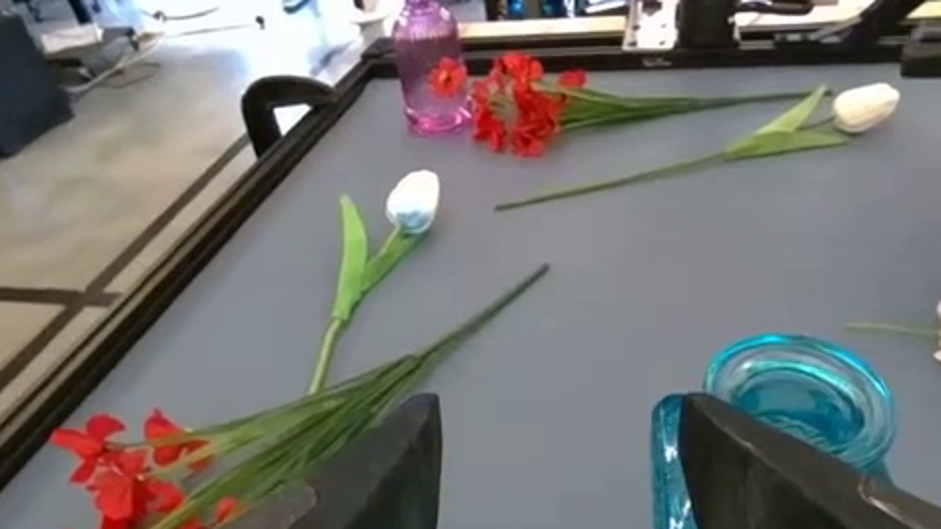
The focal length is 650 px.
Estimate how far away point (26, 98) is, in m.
3.135
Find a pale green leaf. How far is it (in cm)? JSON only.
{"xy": [354, 226], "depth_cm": 44.5}
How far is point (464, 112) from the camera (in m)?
0.597
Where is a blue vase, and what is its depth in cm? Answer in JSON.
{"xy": [788, 378], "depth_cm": 17.4}
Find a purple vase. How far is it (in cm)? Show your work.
Pixel: (424, 30)
Edges: (396, 61), (461, 50)
Apparent size = √((461 - 396)² + (61 - 50)²) = 66 px
Physical size ≈ 5.9 cm
Distance = focal length × physical size / apparent size = 650 × 5.9 / 66 = 58.1 cm
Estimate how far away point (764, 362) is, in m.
0.175
